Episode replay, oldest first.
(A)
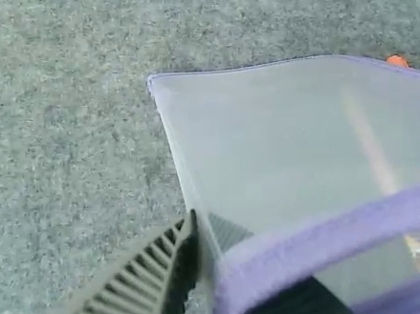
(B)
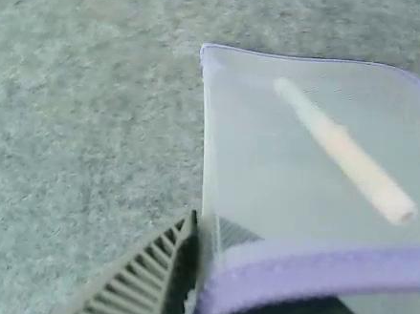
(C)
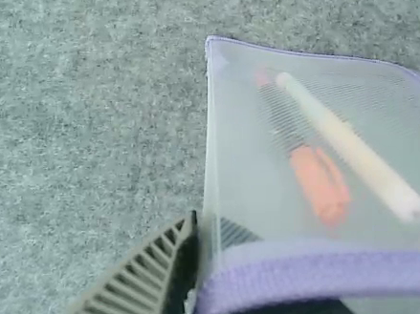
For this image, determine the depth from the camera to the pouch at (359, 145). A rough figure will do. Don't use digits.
two hundred forty-eight millimetres
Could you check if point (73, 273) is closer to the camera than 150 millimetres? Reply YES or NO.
NO
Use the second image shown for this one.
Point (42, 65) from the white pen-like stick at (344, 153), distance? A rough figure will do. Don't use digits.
one hundred ninety-six millimetres
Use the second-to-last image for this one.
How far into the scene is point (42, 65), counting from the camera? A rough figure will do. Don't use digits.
two hundred eighty-one millimetres
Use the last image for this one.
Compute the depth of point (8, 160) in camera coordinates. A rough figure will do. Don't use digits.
two hundred seventy-one millimetres
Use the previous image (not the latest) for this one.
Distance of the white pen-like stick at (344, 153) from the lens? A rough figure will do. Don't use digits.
two hundred fifty-one millimetres
